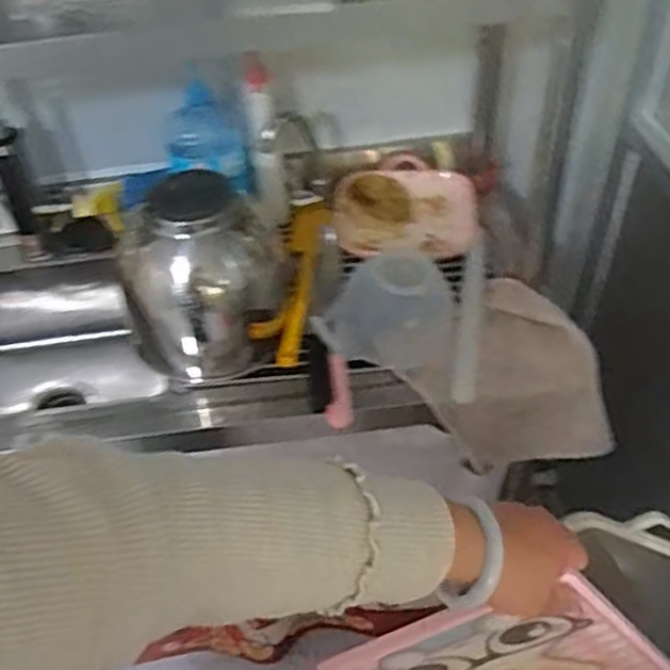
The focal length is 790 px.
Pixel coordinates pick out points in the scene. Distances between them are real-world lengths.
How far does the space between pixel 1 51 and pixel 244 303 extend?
380 millimetres

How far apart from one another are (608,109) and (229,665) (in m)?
1.111

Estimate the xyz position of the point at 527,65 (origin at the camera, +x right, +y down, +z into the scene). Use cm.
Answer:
(25.8, -36.6, 110.0)

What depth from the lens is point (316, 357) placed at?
970 millimetres

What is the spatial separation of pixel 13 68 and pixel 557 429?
0.737m

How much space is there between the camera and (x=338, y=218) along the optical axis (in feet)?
3.724

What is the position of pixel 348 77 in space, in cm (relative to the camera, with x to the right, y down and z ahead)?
(1.7, -35.7, 109.6)

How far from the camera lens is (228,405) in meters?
0.946

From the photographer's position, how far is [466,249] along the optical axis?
3.611 feet

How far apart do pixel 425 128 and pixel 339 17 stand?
1.358 feet

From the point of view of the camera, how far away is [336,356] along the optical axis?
96.7cm

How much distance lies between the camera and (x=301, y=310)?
0.983m

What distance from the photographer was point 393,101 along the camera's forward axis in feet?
3.784

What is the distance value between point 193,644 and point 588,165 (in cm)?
102.8

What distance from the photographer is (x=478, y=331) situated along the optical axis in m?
1.016

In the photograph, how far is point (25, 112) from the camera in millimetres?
1073

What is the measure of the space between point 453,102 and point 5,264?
70.9 cm

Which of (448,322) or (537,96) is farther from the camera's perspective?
(537,96)

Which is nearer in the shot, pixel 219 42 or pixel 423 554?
pixel 423 554

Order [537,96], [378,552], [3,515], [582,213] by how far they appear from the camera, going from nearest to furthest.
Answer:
1. [3,515]
2. [378,552]
3. [537,96]
4. [582,213]

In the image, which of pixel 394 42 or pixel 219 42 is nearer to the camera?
pixel 219 42

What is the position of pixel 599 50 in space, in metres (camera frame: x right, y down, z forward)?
(0.356, -0.388, 1.118)

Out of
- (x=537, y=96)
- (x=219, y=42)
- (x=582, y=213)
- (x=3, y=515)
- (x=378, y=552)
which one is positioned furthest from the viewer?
(x=582, y=213)
